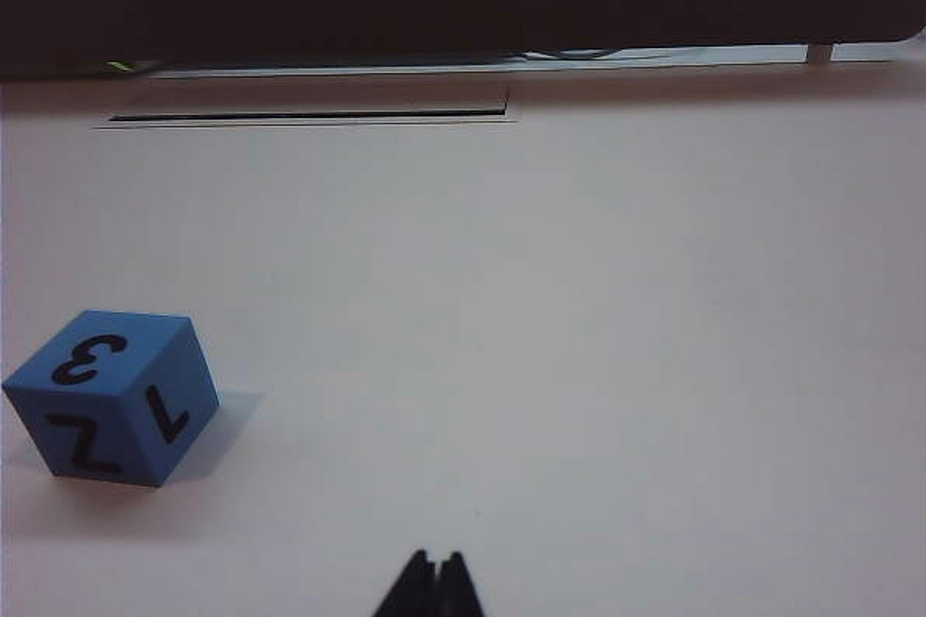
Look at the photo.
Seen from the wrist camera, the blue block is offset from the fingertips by 0.134 m to the left.
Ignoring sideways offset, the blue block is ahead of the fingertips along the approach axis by 0.135 m.
